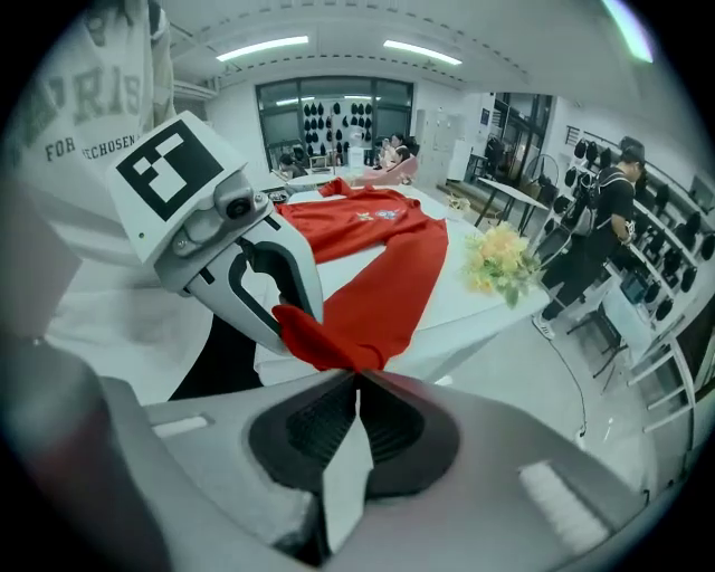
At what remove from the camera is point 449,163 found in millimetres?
3355

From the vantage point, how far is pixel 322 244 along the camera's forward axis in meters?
0.370

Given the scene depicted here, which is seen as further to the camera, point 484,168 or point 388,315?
point 484,168

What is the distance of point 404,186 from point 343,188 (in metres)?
0.261

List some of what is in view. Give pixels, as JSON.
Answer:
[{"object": "person", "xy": [609, 211]}]

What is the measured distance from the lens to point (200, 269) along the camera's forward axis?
3.72 inches

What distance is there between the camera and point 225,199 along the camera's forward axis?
0.273 ft

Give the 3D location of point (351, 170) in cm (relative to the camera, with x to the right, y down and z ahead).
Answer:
(-11.6, -260.5, 333.9)

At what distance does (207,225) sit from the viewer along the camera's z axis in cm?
8.9

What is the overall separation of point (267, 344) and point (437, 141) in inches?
190.01

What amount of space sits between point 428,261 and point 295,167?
125.56 inches

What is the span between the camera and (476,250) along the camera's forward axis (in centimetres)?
32.9

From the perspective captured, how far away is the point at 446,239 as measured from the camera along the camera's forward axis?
386 millimetres

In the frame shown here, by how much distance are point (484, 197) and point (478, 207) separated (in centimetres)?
66.6

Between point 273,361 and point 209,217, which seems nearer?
point 209,217

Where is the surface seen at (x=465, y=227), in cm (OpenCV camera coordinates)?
(34.9, -19.0, 47.0)

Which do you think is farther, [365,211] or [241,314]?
[365,211]

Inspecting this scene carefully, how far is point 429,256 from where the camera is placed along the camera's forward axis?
1.105 feet
